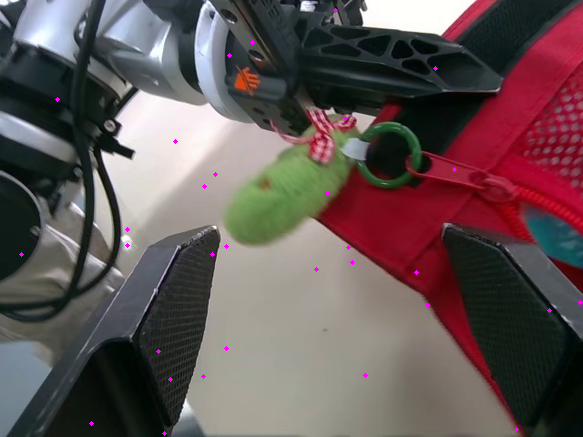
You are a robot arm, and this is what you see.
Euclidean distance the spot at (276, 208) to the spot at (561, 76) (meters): 0.105
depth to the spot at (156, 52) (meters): 0.181
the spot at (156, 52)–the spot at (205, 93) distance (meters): 0.037
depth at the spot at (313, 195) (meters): 0.132
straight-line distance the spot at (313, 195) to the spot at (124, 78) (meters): 0.154
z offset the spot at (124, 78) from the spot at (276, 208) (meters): 0.079
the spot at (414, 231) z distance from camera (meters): 0.119
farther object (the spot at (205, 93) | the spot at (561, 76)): spot at (205, 93)
